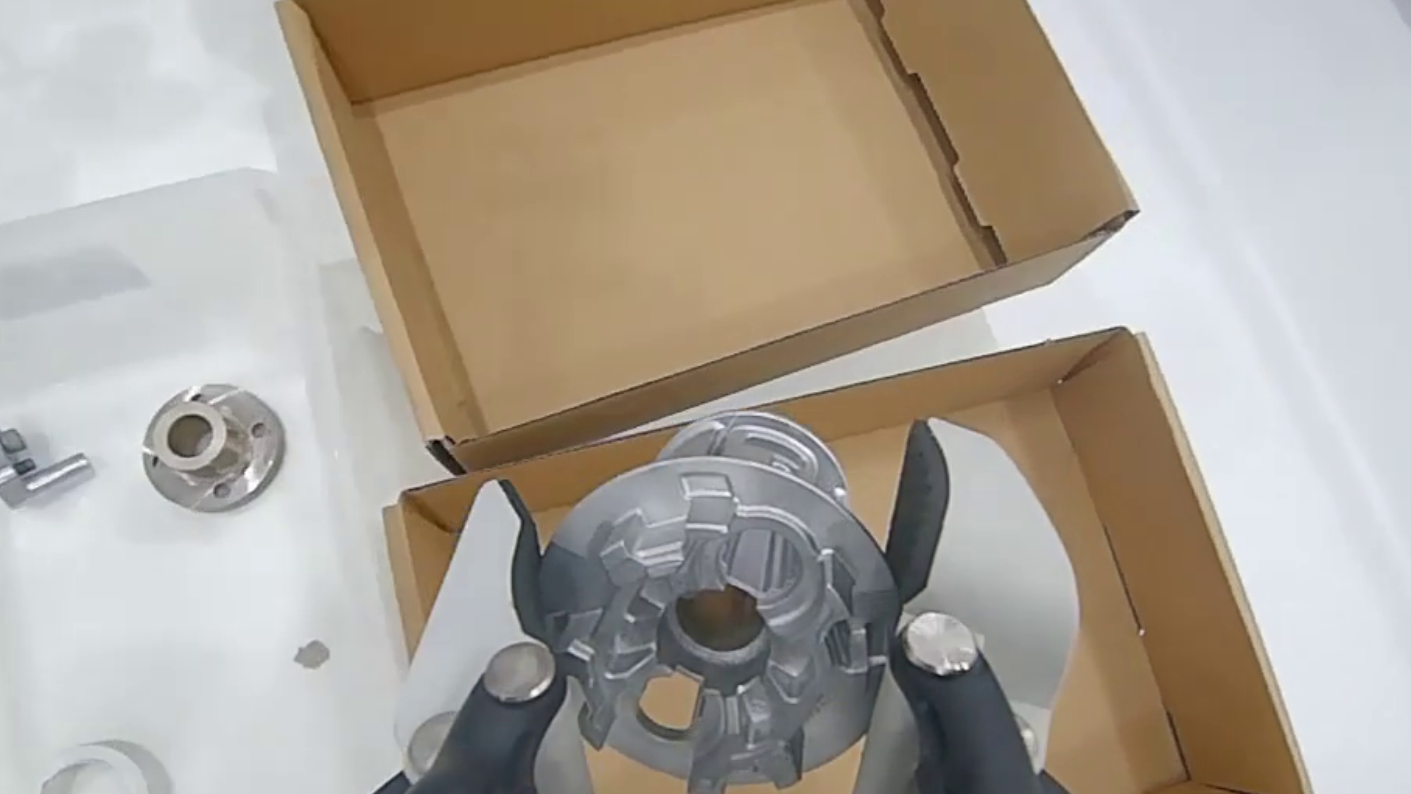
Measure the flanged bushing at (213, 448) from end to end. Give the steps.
Real span ≈ 5.5 cm
Endpoints: (213, 385), (213, 512)
Span in pixels = 512 − 385 = 127 px
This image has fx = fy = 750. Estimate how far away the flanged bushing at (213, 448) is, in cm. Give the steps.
Distance from the camera = focal length × real span ÷ span in pixels = 750 × 5.5 ÷ 127 = 32.5 cm
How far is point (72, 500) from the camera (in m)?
0.31
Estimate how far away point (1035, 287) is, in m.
0.37
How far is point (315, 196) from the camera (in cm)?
35.9
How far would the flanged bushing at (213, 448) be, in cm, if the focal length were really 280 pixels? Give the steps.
Distance from the camera = focal length × real span ÷ span in pixels = 280 × 5.5 ÷ 127 = 12.1 cm
